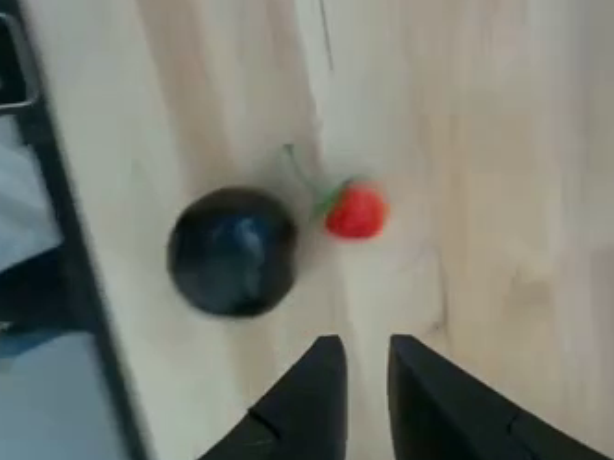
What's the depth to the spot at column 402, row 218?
In this image, the depth of the spot at column 402, row 218 is roughly 25.9 cm.
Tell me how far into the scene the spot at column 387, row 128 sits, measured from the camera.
The distance from the camera to the spot at column 387, row 128 is 25.2 cm.
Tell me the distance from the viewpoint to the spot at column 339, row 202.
The distance from the camera to the spot at column 339, row 202 is 26.0 cm.
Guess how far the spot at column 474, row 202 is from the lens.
The distance between the lens and the spot at column 474, row 202 is 24.7 cm.
